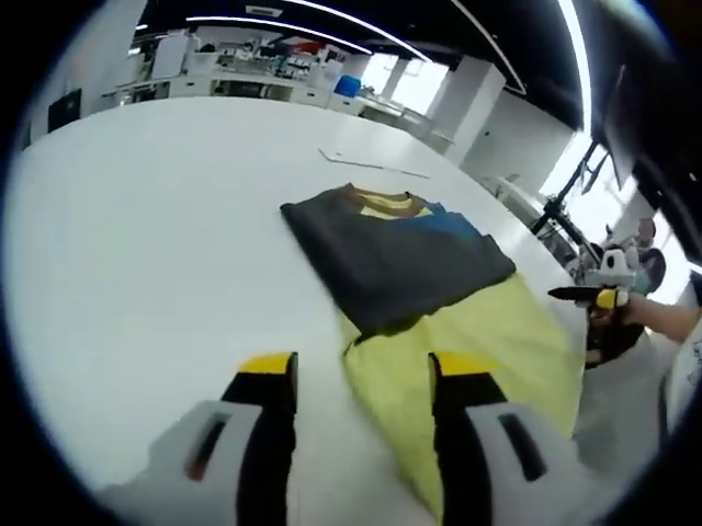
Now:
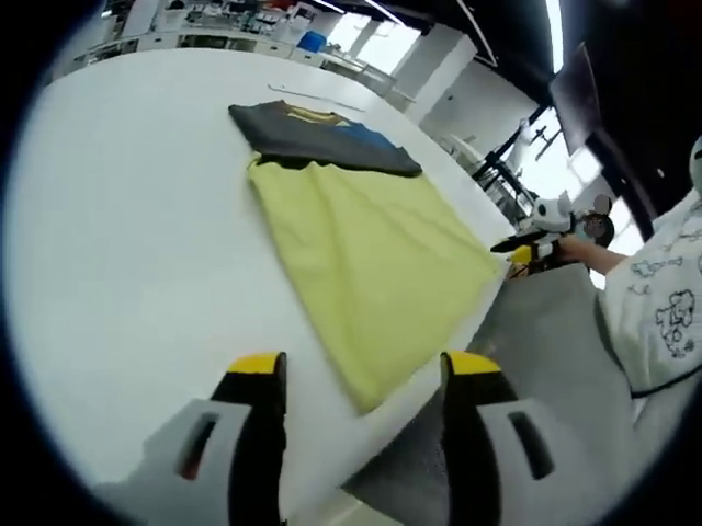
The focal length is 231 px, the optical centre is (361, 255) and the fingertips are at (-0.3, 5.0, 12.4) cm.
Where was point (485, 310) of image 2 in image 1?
[574, 418]
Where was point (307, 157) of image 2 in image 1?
[416, 311]
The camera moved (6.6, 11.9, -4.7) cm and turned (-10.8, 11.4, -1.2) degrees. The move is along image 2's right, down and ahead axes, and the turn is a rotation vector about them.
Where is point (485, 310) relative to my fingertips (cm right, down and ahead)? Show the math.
Same point in image 1: (574, 418)
Lens distortion: too large to triangulate
Depth ≈ 27.3 cm
Right of the camera ≈ 16.6 cm
Down from the camera ≈ 7.4 cm
Offset = (right, down, depth) − fingertips = (16.6, 7.4, 27.3) − (-0.3, 5.0, 12.4) = (16.9, 2.4, 14.9) cm
Between the fingers? no
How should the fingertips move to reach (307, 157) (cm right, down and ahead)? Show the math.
Same point in image 1: (416, 311)
Lens distortion: too large to triangulate
Depth ≈ 24.6 cm
Right of the camera ≈ -6.3 cm
Down from the camera ≈ -11.4 cm
Offset = (right, down, depth) − fingertips = (-6.3, -11.4, 24.6) − (-0.3, 5.0, 12.4) = (-6.0, -16.4, 12.2) cm
Between the fingers? no
